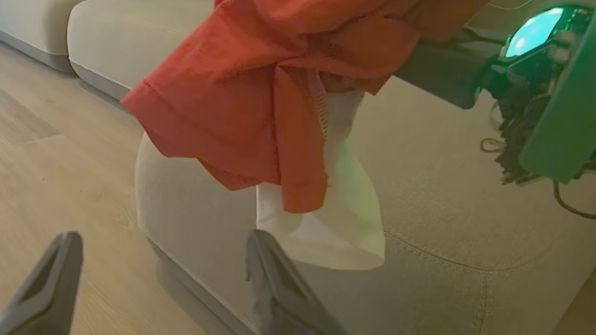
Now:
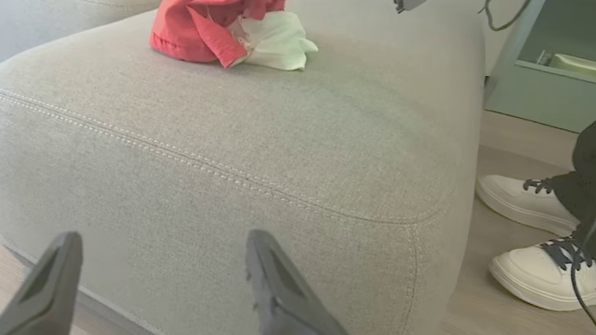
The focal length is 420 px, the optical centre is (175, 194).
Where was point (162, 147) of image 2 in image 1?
hidden
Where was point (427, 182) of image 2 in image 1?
[513, 240]
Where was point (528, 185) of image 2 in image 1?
out of view
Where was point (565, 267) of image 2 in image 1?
out of view
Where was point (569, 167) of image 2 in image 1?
out of view
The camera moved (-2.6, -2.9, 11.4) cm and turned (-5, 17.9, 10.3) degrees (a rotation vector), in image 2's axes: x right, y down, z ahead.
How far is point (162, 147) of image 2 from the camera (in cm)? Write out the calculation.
Same point in image 1: hidden, so can't triangulate
Depth ≈ 37.4 cm
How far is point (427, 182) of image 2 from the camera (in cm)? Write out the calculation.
Same point in image 1: (513, 240)
Lens distortion: too large to triangulate
Depth ≈ 34.1 cm
